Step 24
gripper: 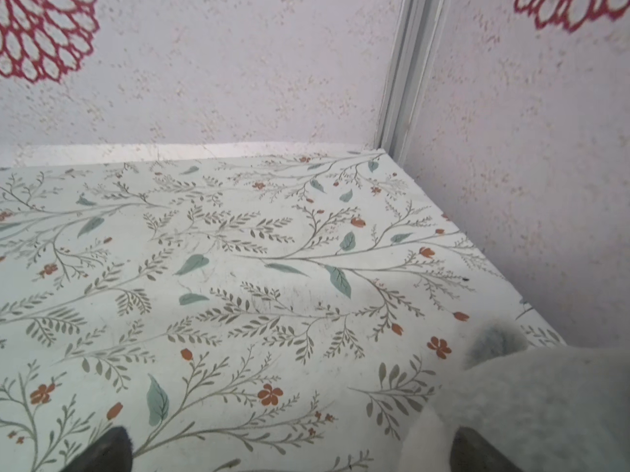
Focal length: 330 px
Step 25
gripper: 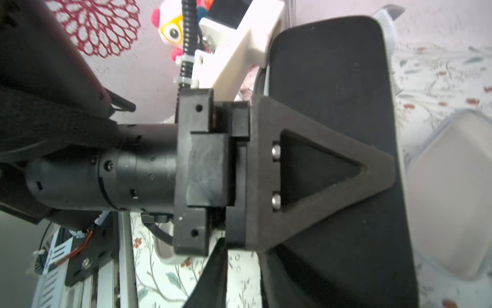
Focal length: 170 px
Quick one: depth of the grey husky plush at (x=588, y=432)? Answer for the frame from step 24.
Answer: 87 mm
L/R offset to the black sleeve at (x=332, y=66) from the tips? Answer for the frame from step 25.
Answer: 57 mm to the right
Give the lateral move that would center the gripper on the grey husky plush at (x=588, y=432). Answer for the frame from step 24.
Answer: 78 mm to the right
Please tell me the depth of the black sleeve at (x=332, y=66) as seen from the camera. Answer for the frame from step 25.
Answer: 112 mm
